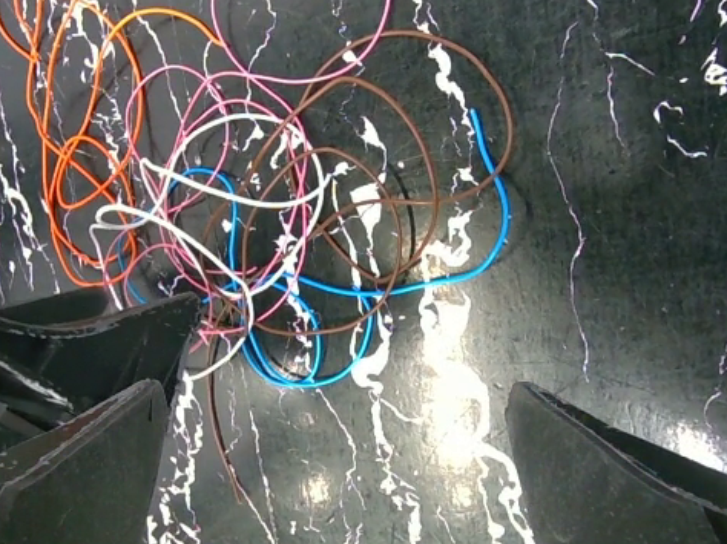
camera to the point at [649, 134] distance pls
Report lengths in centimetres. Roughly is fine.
21
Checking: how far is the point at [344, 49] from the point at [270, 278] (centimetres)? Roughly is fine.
11
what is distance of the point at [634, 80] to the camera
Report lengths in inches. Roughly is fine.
8
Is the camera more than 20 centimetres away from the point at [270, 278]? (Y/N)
Y.
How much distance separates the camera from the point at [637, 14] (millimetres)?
209
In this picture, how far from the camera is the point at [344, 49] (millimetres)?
259
